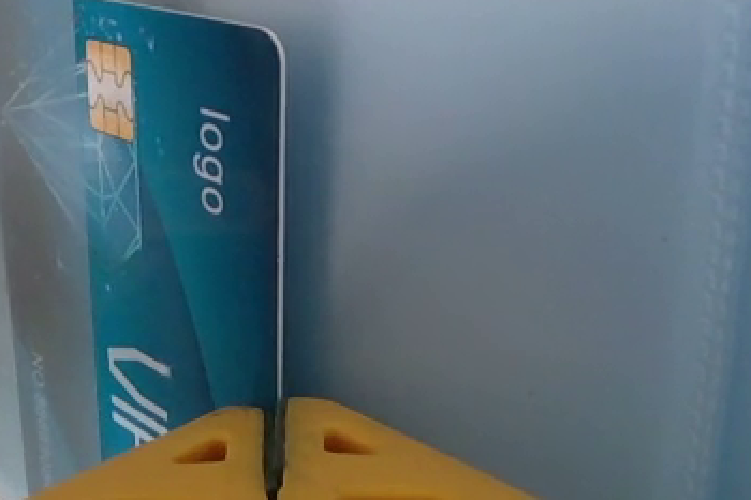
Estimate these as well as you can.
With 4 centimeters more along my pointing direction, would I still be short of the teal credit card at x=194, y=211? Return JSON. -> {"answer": false}
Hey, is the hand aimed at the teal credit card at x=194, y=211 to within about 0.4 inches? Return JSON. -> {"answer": false}
